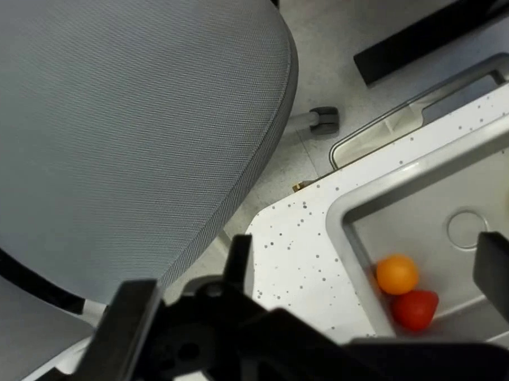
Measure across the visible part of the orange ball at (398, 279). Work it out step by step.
True size ≈ 3.9 cm
Opposite edges: (389, 255), (404, 293)
Apparent size = √((404 - 389)² + (293 - 255)²) = 41 px
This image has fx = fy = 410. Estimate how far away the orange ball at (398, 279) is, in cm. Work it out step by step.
Depth = focal length · true size / apparent size = 410 · 3.9 / 41 = 39.0 cm
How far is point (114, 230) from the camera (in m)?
0.513
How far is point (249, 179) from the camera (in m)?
0.514
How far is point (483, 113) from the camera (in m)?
0.349
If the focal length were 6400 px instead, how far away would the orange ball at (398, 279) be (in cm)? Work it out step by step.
Depth = focal length · true size / apparent size = 6400 · 3.9 / 41 = 608.8 cm
